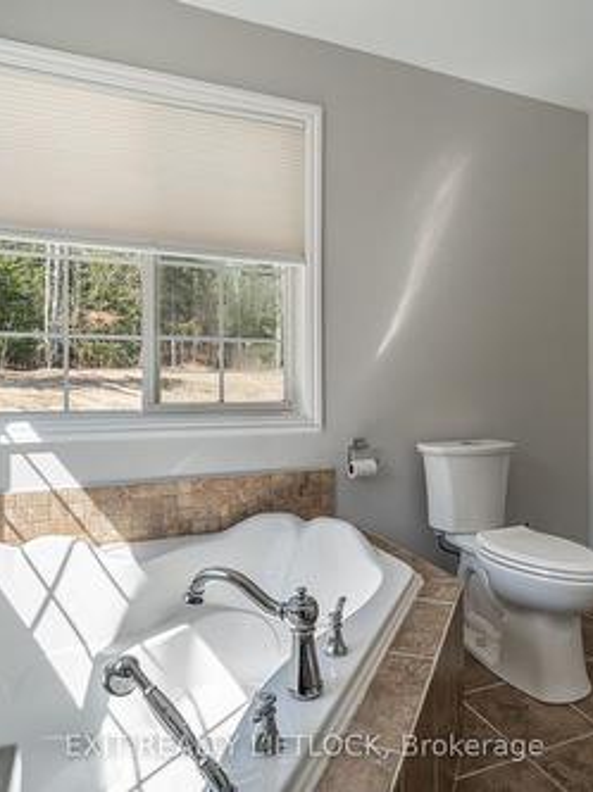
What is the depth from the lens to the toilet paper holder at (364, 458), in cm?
228.6
